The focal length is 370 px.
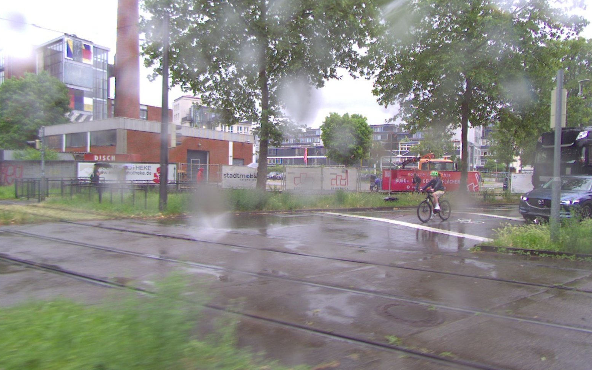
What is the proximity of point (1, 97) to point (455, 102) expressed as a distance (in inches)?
1909

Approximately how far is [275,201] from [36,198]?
11287mm

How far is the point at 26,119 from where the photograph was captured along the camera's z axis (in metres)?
40.7

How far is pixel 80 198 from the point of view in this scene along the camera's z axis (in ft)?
49.8

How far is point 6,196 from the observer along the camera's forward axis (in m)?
18.0

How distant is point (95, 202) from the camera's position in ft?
45.4

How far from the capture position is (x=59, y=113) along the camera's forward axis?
4317 centimetres

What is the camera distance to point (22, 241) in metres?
7.62

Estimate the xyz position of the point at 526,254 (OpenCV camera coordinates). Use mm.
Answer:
(4697, 1352, 7732)

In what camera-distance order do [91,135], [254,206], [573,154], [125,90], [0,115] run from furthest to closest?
[125,90], [0,115], [91,135], [573,154], [254,206]

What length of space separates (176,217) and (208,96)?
36.9 ft

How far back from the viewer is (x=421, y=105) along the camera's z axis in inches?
904

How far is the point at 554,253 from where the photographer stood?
7.51m

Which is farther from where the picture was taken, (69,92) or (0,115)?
(69,92)

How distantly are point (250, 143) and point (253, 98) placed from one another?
15269 mm

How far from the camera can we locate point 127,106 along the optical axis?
54.1 meters

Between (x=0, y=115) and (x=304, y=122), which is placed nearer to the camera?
(x=304, y=122)

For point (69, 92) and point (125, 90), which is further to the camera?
point (125, 90)

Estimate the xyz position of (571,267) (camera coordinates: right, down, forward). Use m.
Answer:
(5.48, 1.58, 7.57)

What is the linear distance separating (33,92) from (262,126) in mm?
38214

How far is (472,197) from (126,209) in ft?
58.1

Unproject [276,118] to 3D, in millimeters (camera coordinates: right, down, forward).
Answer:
(-904, -2983, 17408)

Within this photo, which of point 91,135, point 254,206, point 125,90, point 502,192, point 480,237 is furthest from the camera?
point 125,90
